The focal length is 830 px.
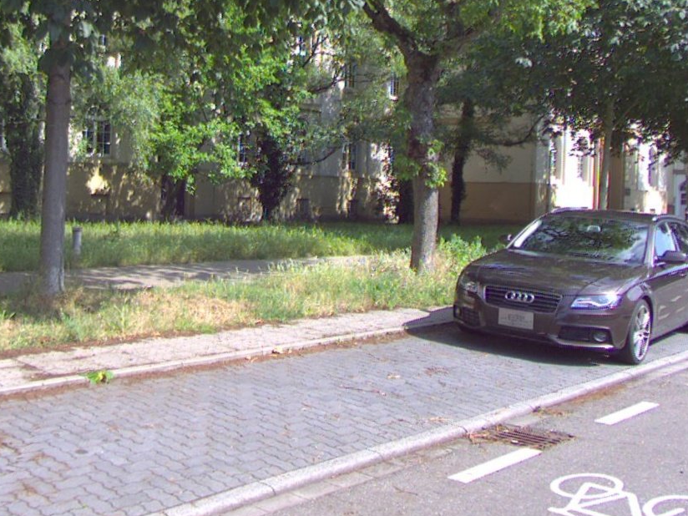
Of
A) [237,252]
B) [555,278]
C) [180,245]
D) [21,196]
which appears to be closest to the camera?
[555,278]

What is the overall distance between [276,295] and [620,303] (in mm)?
3627

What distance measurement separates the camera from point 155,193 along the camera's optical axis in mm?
32675

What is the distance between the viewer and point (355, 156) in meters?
44.0

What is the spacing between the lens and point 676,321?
36.1ft

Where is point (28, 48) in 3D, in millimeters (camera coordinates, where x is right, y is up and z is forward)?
(-7884, 5081, 19633)

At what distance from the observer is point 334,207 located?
41919 mm

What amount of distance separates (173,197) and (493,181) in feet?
70.0

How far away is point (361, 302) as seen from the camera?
1088 centimetres

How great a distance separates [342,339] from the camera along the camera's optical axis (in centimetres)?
859

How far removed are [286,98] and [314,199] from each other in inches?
314

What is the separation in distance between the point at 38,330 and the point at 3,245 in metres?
6.85

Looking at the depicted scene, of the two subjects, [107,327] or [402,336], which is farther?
[402,336]

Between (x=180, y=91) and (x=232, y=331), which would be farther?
(x=180, y=91)

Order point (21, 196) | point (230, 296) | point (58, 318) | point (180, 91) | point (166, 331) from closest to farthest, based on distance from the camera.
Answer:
point (58, 318)
point (166, 331)
point (230, 296)
point (21, 196)
point (180, 91)

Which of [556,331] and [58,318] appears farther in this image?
[556,331]

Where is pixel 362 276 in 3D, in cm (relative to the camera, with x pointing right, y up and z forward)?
(24, -26, 1275)

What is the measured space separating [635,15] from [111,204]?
65.1 feet

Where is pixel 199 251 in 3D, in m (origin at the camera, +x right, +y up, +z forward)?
(-2.63, 0.10, 15.11)

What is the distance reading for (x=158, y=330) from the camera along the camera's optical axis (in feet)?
26.3

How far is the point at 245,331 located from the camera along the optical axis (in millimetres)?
8465

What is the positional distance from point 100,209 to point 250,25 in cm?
2253

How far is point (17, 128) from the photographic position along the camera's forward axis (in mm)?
22747
